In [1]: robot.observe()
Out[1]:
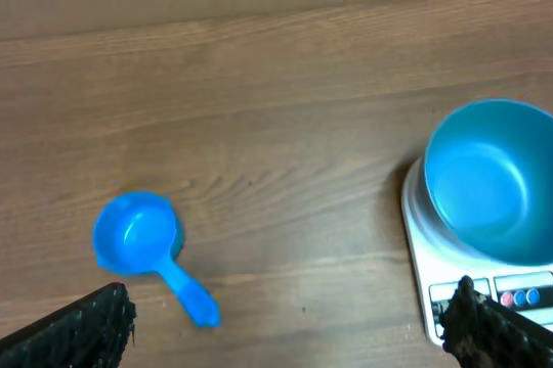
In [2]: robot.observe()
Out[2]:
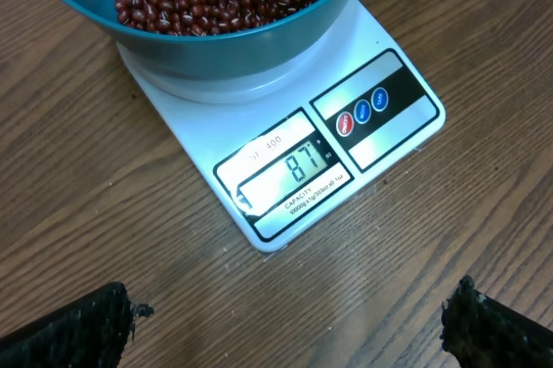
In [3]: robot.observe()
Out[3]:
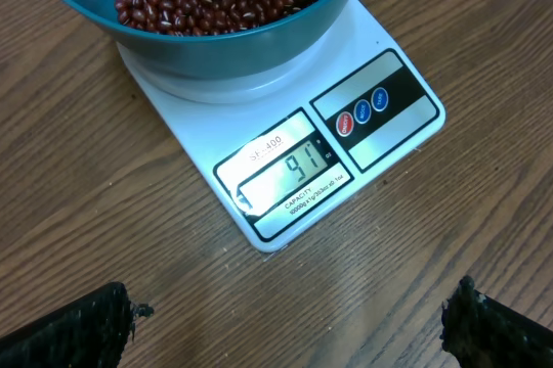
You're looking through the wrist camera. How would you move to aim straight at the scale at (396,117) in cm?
Right: 6.5 cm; up: 1.8 cm.
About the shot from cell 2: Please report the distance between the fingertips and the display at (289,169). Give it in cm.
11.5 cm.
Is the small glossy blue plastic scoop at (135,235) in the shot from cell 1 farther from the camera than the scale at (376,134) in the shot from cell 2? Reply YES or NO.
YES.
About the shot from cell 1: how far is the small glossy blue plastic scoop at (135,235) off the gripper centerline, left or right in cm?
Left: 18.6 cm.
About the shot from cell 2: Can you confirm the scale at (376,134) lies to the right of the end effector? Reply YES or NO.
YES.
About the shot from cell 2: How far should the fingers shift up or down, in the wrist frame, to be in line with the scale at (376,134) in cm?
Up: 0.9 cm.
